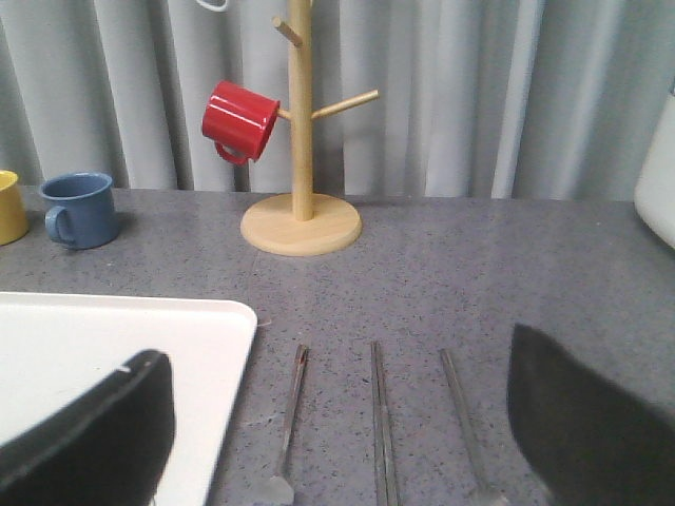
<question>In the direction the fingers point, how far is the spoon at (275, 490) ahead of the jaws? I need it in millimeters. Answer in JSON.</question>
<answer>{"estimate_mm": 161}</answer>
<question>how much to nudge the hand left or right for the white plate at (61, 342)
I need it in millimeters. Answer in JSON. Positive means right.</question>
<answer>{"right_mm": -241}</answer>
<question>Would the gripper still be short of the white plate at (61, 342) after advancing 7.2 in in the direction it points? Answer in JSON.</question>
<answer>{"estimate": true}</answer>
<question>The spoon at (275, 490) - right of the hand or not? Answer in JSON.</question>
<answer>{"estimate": false}</answer>
